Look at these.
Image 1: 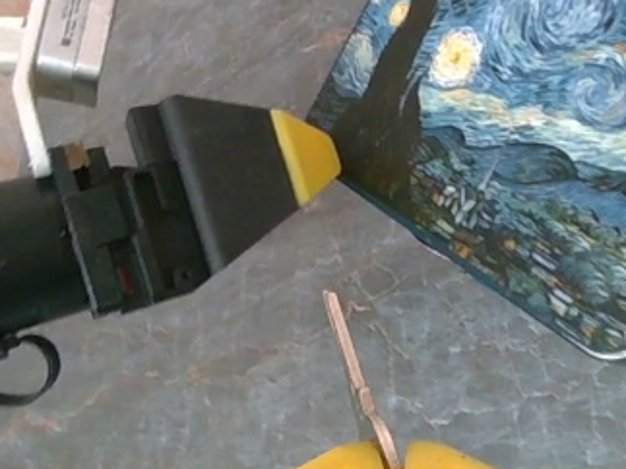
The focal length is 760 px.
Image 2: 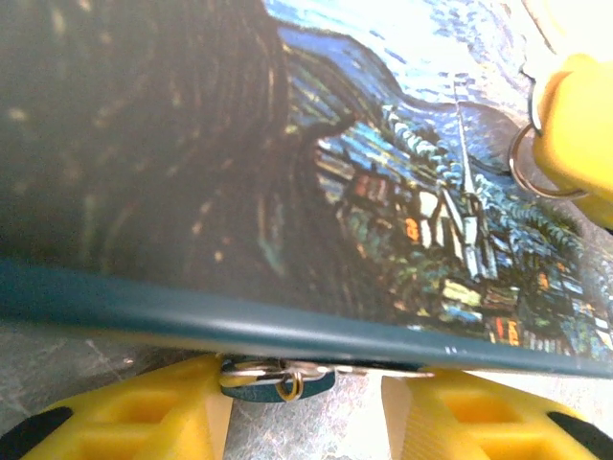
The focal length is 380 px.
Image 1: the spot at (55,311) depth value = 28.7 centimetres
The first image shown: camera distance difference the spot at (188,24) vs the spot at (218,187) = 31.0 centimetres
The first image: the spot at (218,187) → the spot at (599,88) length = 12.5 centimetres
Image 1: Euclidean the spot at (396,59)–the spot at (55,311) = 15.7 centimetres
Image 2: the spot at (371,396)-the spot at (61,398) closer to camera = the spot at (61,398)
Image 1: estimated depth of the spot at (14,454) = 58.0 centimetres
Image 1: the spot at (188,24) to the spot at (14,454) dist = 33.7 centimetres
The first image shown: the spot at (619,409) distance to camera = 26.7 centimetres
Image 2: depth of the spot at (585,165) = 5.7 centimetres
